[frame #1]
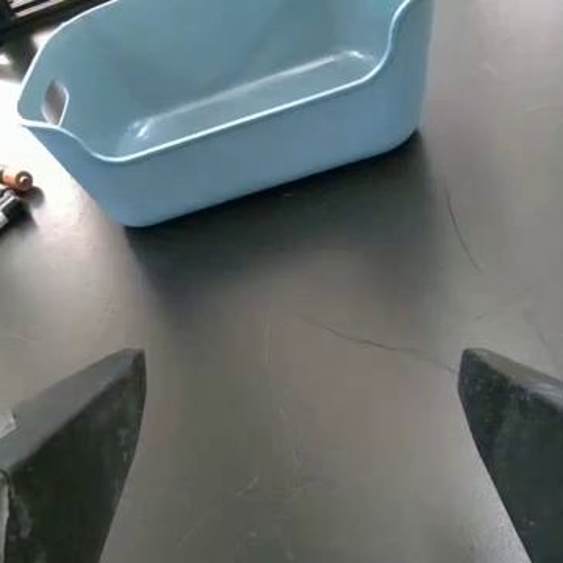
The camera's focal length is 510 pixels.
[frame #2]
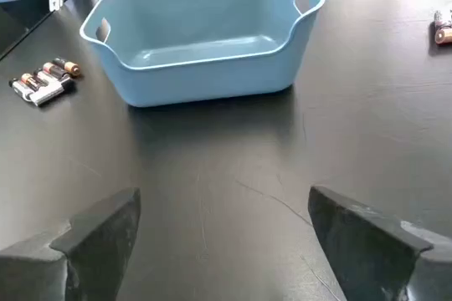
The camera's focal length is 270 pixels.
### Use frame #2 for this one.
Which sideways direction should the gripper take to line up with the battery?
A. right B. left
B

